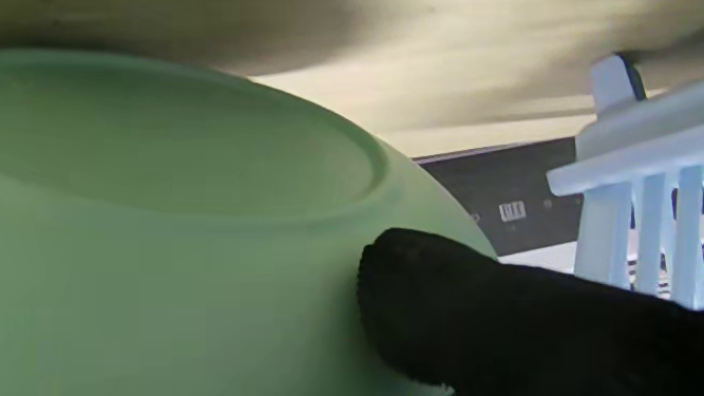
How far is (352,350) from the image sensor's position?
97 millimetres

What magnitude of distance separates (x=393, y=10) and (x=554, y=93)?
0.19 metres

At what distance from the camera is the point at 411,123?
0.36 meters

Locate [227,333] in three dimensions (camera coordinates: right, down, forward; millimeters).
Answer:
(-20, 21, 89)

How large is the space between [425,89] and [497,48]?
0.151 feet

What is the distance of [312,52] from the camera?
224mm

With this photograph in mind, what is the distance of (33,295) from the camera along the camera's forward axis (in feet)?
0.27

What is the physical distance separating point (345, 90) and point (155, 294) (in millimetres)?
201

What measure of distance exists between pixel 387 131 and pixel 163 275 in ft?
0.96

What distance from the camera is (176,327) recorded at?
8.7 cm

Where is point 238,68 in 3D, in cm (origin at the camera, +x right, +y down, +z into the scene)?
(-4.4, -4.9, 22.5)

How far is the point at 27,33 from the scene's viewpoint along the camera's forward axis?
16.9 centimetres

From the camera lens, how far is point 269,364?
0.290ft

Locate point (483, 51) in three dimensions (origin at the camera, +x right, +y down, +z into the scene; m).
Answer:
(0.058, -0.064, 0.261)

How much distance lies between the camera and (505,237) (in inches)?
23.39

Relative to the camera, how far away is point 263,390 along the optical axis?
0.09 metres
